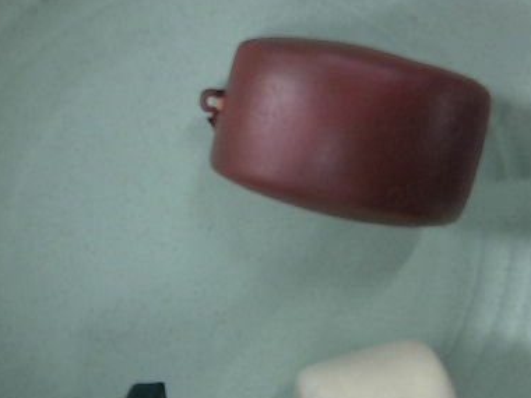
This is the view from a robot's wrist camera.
fingertips to the left of the pale green plate at pixel (x=14, y=246)?
(1) No
(2) Yes
(1)
Is the pale green plate at pixel (x=14, y=246) on the right-hand or left-hand side of the brown bun at pixel (x=348, y=130) in this picture?
(1) right
(2) left
(2)
Approaching the pale green plate at pixel (x=14, y=246): gripper up or down in frame?
(1) down
(2) up
(2)
